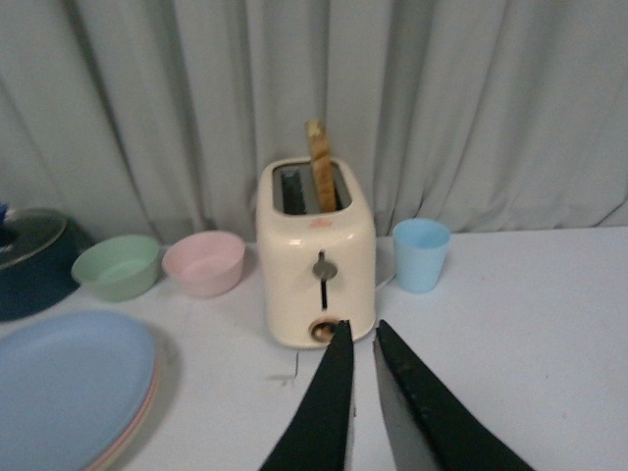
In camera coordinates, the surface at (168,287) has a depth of 22.5 in.
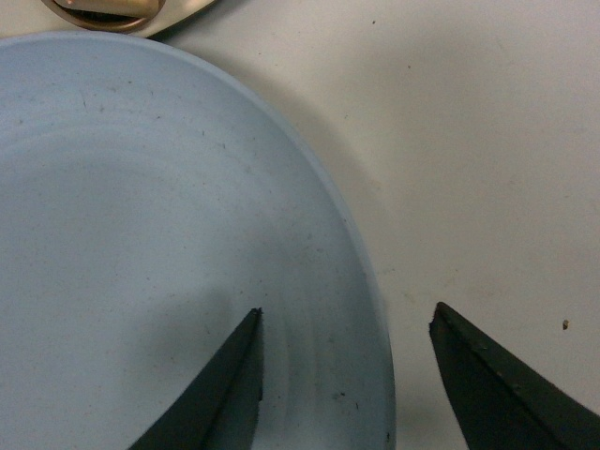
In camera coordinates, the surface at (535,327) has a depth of 4.4 in.
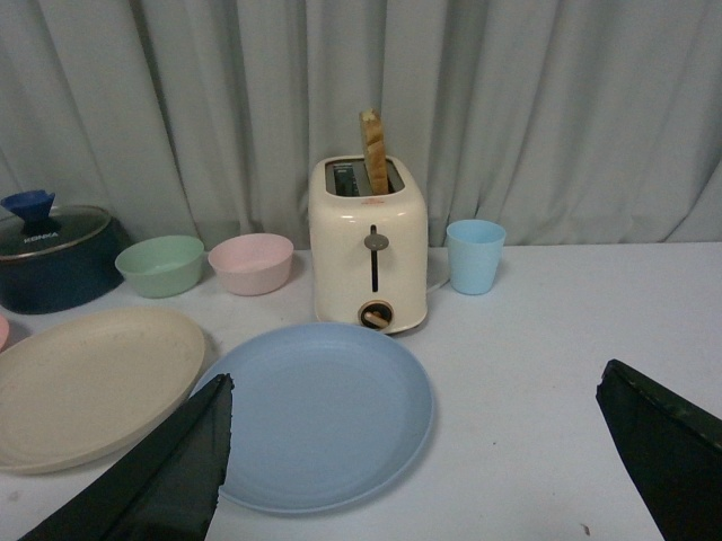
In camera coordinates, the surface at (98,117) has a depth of 22.9 in.
